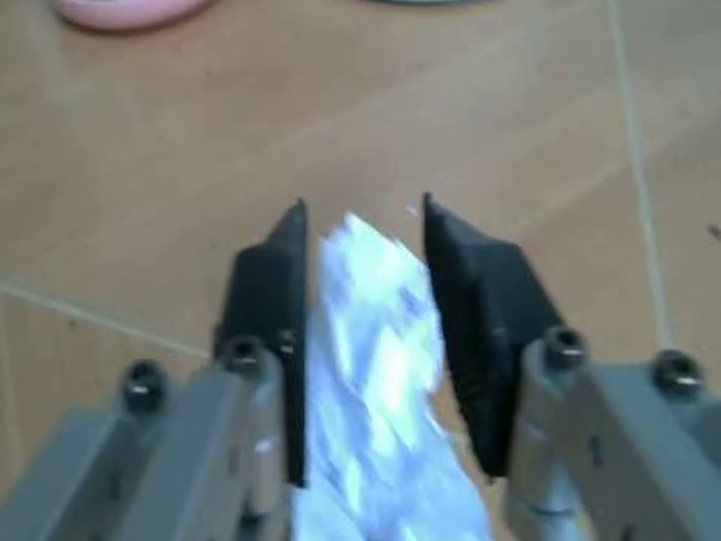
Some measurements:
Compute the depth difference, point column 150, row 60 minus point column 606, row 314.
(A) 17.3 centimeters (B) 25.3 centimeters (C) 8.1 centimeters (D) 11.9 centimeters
(D) 11.9 centimeters
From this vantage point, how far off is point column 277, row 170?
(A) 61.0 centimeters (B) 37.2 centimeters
(B) 37.2 centimeters
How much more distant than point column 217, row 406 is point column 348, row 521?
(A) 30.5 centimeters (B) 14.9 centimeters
(B) 14.9 centimeters
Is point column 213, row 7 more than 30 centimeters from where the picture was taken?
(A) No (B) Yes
(B) Yes
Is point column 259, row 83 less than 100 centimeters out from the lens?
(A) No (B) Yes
(B) Yes
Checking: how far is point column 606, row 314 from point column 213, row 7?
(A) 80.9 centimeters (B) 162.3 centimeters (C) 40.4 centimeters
(C) 40.4 centimeters
